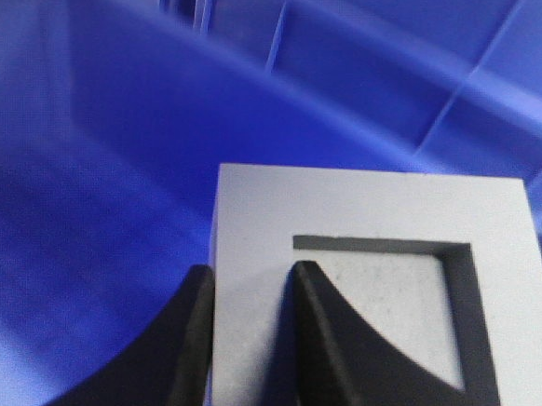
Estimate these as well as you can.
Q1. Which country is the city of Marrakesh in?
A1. Marrakesh is in Morocco.

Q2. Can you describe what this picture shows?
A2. A close-up view shows two dark gripper tips at a pale, rounded-corner rectangular object, with blue plastic bin-like surfaces behind it.

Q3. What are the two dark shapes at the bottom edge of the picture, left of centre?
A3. Gripper fingertips

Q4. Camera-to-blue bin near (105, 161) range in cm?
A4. 47.4cm

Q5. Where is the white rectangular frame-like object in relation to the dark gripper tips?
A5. The white object is right next to the dark gripper tips, which overlap its lower left part in the view.

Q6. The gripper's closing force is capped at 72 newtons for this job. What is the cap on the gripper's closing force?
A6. The closing force is capped at 72 newtons.

